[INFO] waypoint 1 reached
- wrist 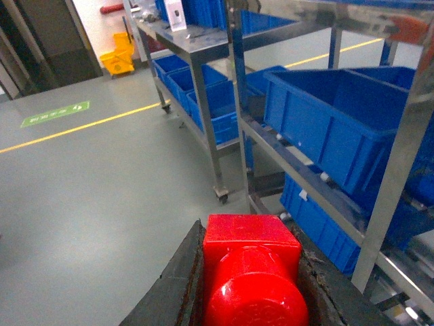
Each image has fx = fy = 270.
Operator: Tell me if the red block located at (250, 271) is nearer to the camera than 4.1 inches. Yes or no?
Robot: Yes.
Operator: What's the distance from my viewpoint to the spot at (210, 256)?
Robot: 3.3 inches.
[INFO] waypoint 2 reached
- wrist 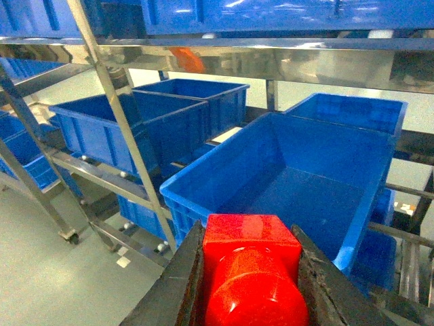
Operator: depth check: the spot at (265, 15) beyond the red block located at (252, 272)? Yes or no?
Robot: Yes.
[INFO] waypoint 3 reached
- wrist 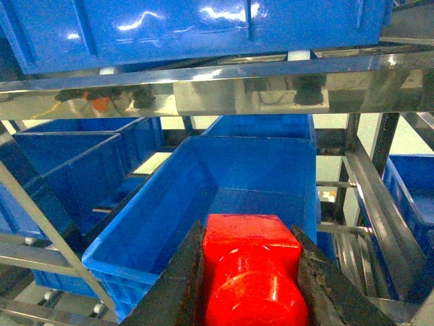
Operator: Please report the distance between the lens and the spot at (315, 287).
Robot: 2.8 inches.
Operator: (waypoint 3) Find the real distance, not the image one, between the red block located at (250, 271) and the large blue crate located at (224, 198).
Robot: 27.1 inches.
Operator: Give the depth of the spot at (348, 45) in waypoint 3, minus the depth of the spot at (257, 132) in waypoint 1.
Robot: -26.3 inches.
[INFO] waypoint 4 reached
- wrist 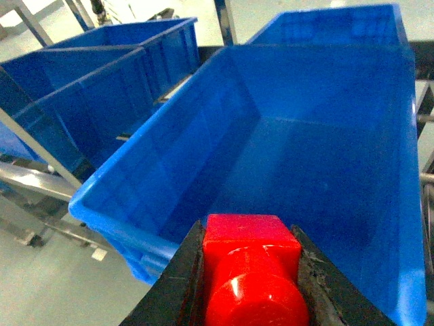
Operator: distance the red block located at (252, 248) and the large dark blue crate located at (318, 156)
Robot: 18.5 inches.
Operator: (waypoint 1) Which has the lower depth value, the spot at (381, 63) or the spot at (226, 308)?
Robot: The spot at (226, 308).
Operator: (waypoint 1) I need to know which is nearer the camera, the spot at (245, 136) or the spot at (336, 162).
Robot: The spot at (336, 162).
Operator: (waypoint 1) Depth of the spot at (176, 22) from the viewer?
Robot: 61.9 inches.
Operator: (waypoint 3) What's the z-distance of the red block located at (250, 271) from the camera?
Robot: 2.8 inches.
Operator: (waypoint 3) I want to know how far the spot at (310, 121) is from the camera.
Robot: 36.2 inches.
